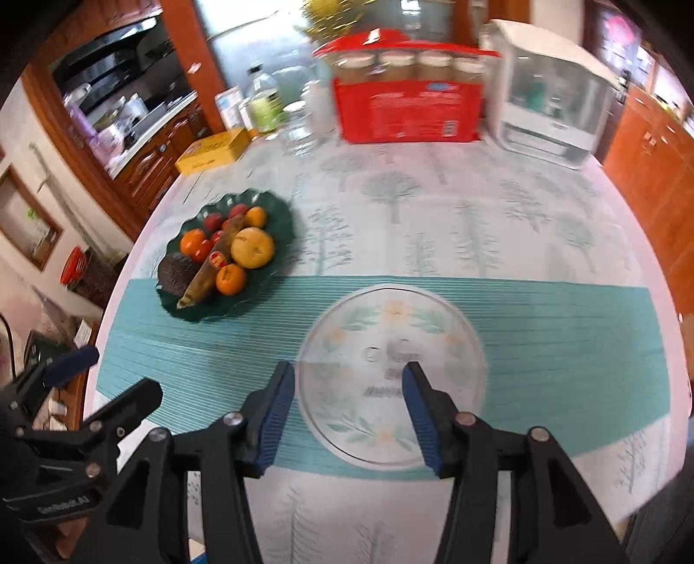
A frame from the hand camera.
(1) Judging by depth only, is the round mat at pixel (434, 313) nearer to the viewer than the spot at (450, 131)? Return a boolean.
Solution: True
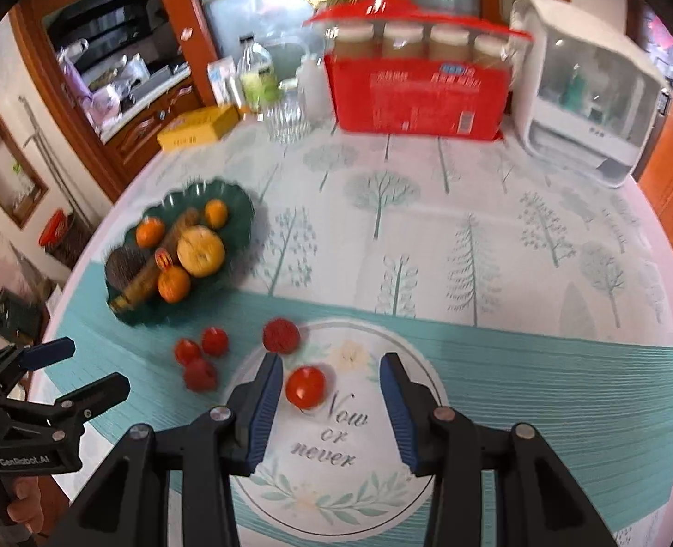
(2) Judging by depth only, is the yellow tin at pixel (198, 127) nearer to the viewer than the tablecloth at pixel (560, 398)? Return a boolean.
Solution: False
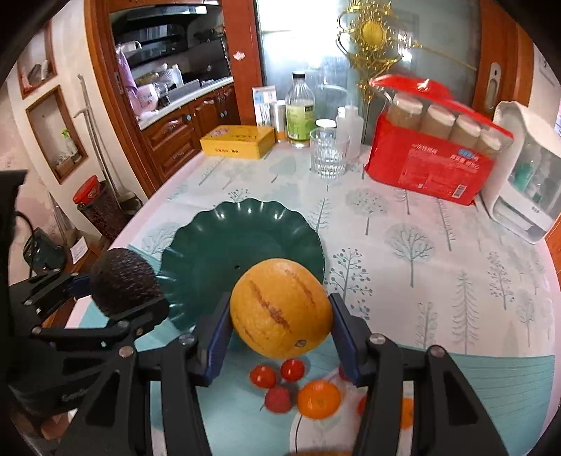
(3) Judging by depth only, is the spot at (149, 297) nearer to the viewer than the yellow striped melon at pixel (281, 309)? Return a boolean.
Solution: False
